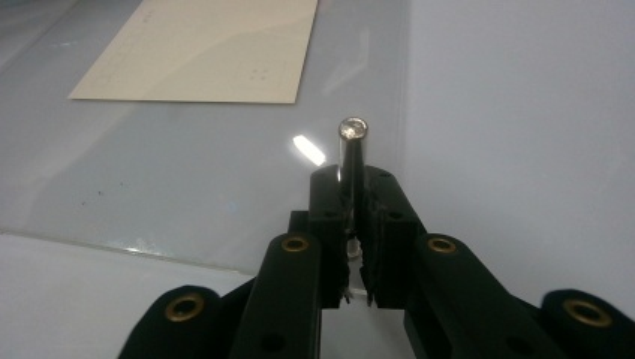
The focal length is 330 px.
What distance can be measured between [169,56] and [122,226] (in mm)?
119

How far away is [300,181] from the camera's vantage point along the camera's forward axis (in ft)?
0.478

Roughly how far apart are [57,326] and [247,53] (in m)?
0.164

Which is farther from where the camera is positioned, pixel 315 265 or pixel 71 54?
pixel 71 54

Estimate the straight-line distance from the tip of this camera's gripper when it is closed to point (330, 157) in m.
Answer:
0.043

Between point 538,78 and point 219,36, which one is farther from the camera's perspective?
point 219,36

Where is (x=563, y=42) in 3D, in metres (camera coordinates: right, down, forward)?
(0.140, -0.078, 0.184)

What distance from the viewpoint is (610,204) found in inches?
5.05

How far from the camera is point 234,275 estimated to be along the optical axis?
12.5 centimetres

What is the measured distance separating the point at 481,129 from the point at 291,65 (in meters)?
0.109

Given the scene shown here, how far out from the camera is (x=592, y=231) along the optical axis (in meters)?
0.123

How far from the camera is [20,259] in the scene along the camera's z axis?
136 mm

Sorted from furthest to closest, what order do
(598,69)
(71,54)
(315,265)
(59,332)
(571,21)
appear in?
(71,54), (571,21), (598,69), (59,332), (315,265)

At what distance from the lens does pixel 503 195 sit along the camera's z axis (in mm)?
134

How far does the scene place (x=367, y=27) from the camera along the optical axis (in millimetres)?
206

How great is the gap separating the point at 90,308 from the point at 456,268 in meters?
0.131

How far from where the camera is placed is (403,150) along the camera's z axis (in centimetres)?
15.1

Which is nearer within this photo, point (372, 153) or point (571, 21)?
point (372, 153)

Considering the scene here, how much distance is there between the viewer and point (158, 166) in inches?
6.19

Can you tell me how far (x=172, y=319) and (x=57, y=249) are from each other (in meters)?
0.119

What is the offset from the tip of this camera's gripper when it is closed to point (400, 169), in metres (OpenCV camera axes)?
(0.028, -0.011, 0.033)

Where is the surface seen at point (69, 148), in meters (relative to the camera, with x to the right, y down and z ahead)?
(-0.129, -0.016, 0.169)

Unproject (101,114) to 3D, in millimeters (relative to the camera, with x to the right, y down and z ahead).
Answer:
(-121, -36, 182)

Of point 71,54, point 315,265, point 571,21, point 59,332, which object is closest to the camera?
point 315,265

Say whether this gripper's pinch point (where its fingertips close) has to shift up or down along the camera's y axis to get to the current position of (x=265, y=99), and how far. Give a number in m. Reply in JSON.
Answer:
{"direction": "up", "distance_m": 0.049}

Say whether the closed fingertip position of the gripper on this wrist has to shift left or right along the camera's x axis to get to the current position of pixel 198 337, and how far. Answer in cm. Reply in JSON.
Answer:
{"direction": "left", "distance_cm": 2.8}

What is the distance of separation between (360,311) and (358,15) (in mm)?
186
